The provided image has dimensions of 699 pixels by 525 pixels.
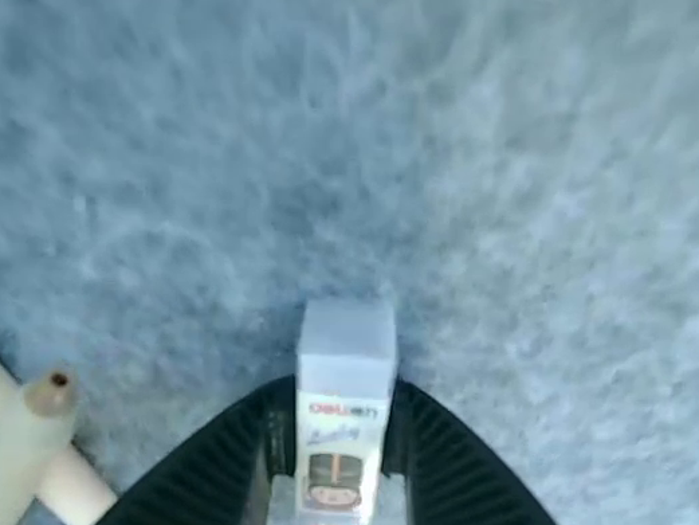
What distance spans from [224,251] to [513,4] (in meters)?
0.058

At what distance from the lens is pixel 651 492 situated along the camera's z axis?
0.136 meters

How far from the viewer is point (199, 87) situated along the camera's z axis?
86 mm

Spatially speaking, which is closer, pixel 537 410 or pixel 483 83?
pixel 483 83

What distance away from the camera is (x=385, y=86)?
8.5cm

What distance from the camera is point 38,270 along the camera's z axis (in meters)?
0.108

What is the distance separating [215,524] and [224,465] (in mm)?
13

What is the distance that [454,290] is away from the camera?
0.105 meters

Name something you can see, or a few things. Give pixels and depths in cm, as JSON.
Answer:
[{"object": "small white eraser", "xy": [344, 430], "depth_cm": 10.8}]

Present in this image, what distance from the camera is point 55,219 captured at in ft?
0.332

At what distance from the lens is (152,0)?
3.14 inches

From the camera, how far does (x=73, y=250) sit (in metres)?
0.105

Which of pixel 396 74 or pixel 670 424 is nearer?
pixel 396 74

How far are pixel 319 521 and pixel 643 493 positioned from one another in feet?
0.244

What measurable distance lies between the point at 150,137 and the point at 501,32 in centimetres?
5.2

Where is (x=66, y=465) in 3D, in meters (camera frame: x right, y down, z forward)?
(-0.063, 0.045, 0.135)

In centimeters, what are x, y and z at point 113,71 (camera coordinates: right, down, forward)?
(-3.3, -2.6, 8.6)
